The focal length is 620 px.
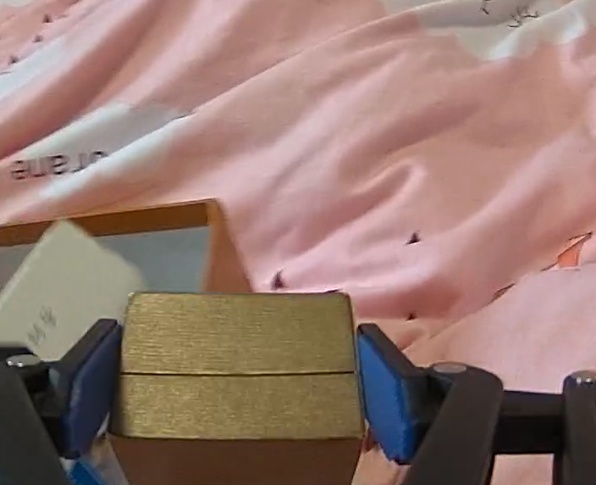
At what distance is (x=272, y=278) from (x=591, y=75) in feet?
1.021

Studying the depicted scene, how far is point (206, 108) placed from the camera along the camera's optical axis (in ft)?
1.497

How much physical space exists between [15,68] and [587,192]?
1.683ft

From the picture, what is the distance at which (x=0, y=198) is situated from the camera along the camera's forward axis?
0.486 m

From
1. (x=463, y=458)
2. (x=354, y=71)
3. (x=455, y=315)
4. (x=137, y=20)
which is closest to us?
(x=463, y=458)

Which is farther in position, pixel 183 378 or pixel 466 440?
pixel 183 378

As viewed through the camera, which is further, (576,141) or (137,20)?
(137,20)

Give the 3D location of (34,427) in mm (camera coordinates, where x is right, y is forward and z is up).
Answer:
(-34, 76, -25)

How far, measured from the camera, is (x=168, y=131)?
0.455 meters

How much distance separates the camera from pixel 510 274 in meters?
0.377

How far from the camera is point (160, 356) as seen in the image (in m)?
0.125

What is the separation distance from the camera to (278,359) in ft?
0.416

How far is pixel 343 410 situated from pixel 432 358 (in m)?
0.204

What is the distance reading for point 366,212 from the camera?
0.418 meters

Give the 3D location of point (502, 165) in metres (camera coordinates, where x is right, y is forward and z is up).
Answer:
(0.146, 0.434, 0.052)

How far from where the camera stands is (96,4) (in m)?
0.640

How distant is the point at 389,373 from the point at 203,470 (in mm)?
42
